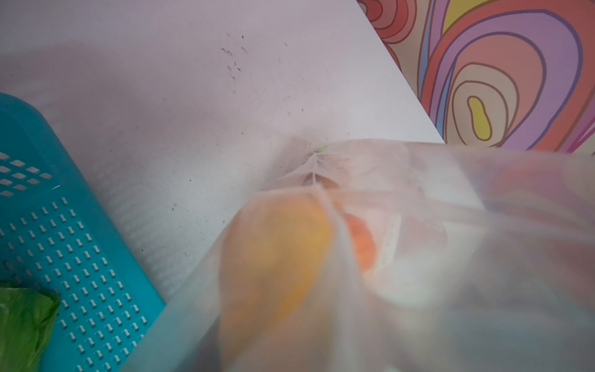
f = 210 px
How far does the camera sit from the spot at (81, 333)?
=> 21.8 cm
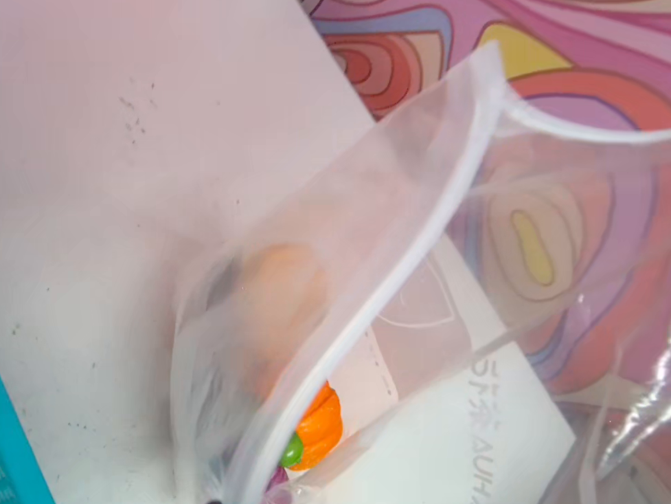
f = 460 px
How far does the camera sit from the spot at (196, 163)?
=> 44.9 cm
